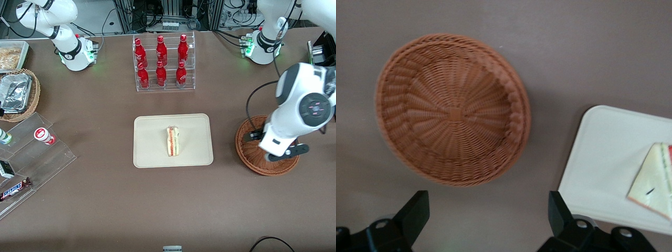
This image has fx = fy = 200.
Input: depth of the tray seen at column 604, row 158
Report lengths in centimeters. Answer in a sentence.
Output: From where the picture was taken, the tray seen at column 604, row 158 is about 43.8cm away.
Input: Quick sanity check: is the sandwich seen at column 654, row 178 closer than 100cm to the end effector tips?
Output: yes
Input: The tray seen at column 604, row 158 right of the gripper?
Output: yes
